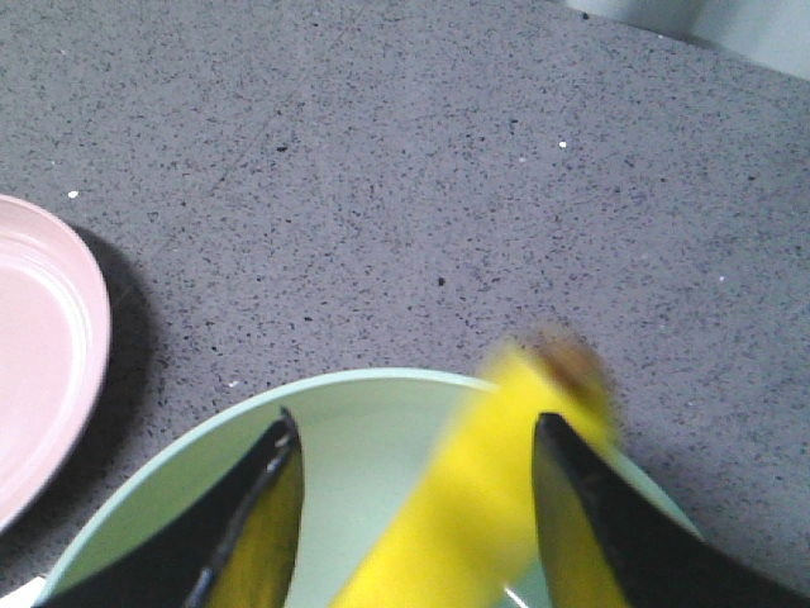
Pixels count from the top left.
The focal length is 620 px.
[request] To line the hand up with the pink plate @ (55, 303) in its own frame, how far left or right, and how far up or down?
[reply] You'd move 17.2 cm to the left and 4.2 cm down.
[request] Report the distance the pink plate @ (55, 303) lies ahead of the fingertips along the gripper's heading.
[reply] 18.8 cm ahead.
